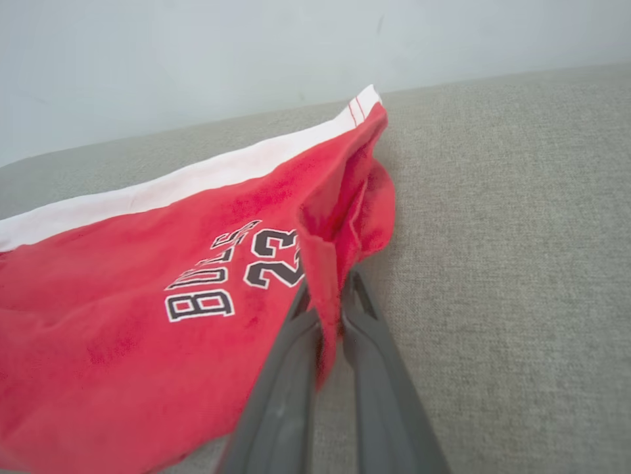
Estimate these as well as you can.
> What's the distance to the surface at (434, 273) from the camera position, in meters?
Looks like 0.122m.
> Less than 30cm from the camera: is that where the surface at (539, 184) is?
Yep
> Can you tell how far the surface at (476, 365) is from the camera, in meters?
0.100m or so.
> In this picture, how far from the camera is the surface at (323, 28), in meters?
The surface at (323, 28) sits about 0.336m away.
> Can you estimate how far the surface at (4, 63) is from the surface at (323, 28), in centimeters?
Looks like 42.9cm.
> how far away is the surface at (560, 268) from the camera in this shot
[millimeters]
Roughly 111mm.
